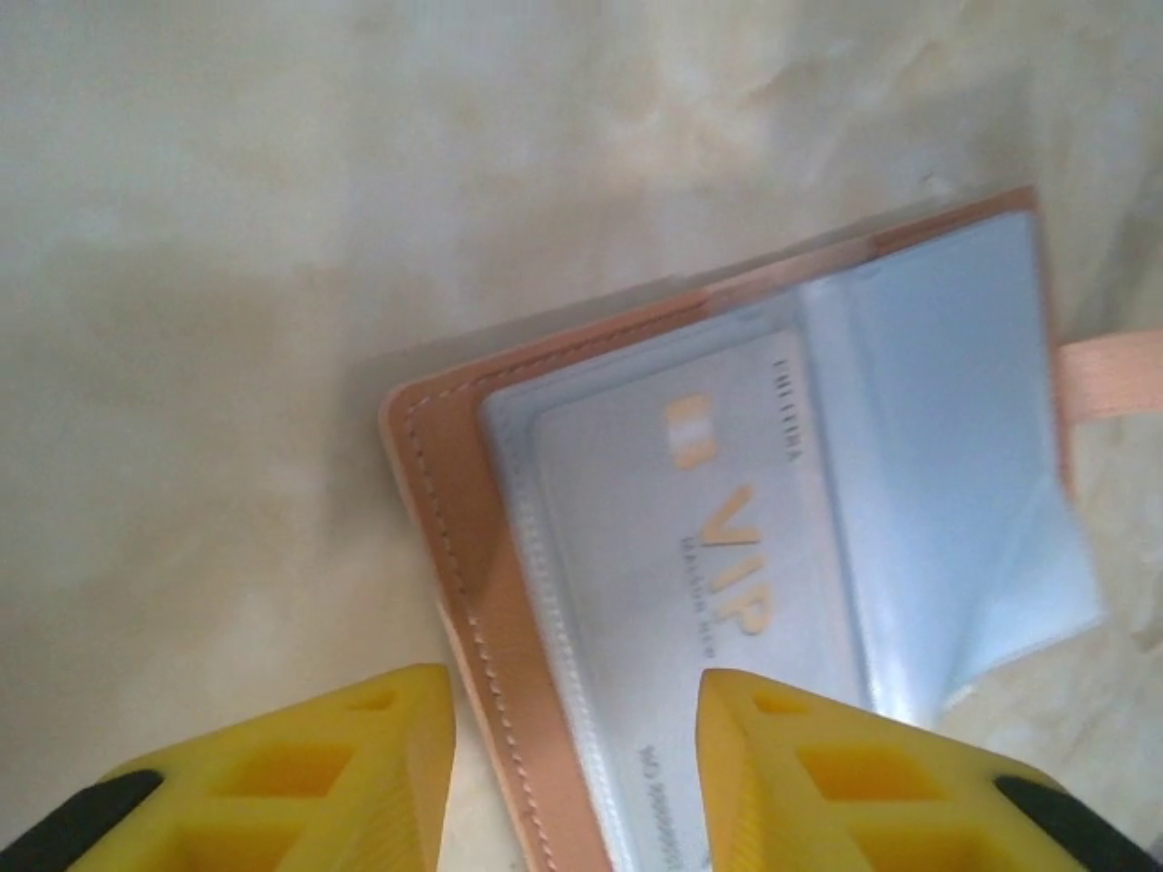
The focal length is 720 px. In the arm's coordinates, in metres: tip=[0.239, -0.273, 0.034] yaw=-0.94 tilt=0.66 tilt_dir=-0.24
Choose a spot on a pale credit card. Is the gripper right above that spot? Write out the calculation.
Pale credit card: at (718, 545)
Where the gripper would land: (525, 667)
Gap right in the picture ~ 0.034 m
Gap up in the picture ~ 0.016 m
Picture right, in the arm's axes = (cos(yaw), sin(yaw)) = (cos(-0.94), sin(-0.94)) = (0.590, -0.808)
Picture up, in the arm's axes = (-sin(yaw), cos(yaw)) = (0.808, 0.590)
Move = gap right * picture right + gap up * picture up = 0.034 * (0.590, -0.808) + 0.016 * (0.808, 0.590) = (0.033, -0.018) m
Target = tip + move = (0.239, -0.273) + (0.033, -0.018) = (0.272, -0.291) m
Length of the move = sqrt(0.033**2 + (-0.018)**2) = 0.038 m
Lined up (within 0.02 m)? 0.038 >= 0.02, so no
